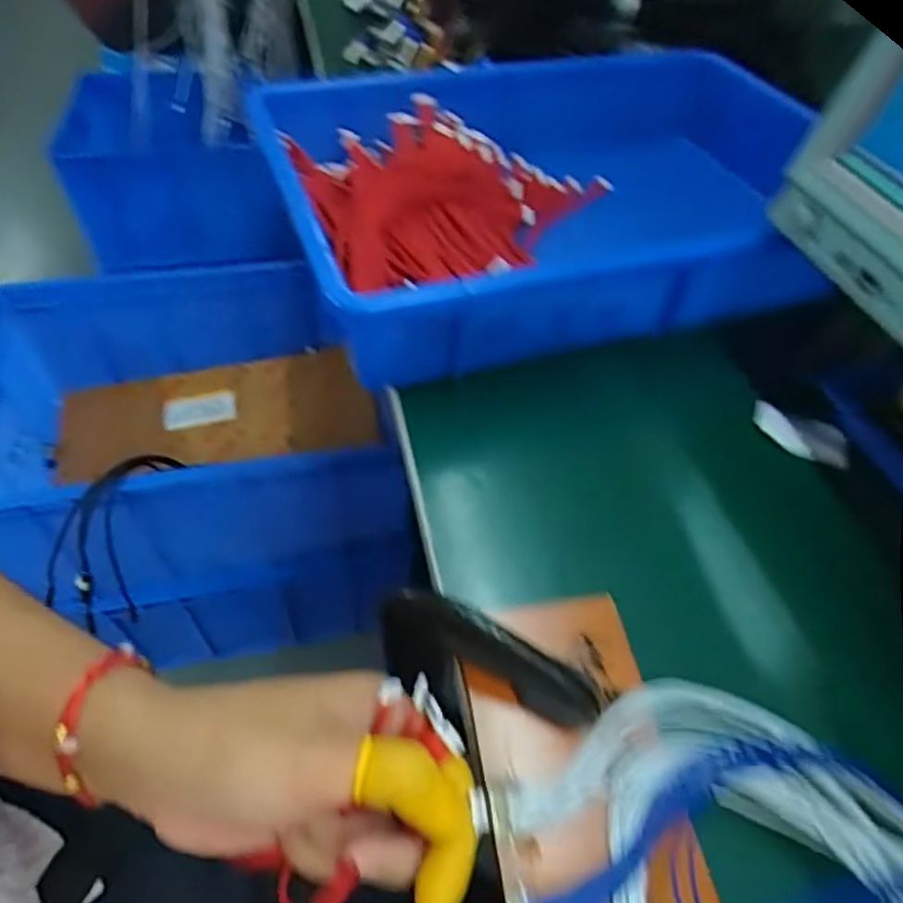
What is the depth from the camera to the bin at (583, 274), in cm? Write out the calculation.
Edge pixels: (268, 167), (813, 115)
Real size parallel to the image plane ≈ 41.0 cm
Size in the image = √((813 - 268)² + (167 - 115)²) = 547 px
Focal length ≈ 650 px
Depth = focal length · real size / size in the image = 650 · 41.0 / 547 = 48.7 cm
